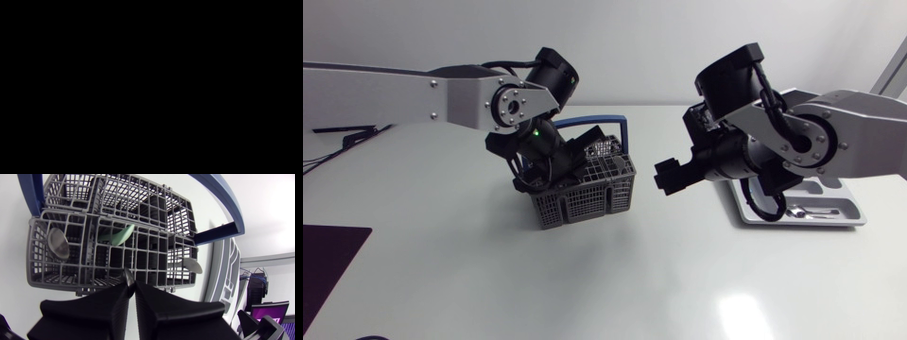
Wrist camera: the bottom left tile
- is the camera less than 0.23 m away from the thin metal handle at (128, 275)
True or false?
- true
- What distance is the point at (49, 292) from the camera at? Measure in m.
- 0.162 m
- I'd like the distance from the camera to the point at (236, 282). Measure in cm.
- 52.9 cm
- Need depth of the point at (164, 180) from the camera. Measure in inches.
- 13.5 in
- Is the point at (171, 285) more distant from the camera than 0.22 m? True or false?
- false
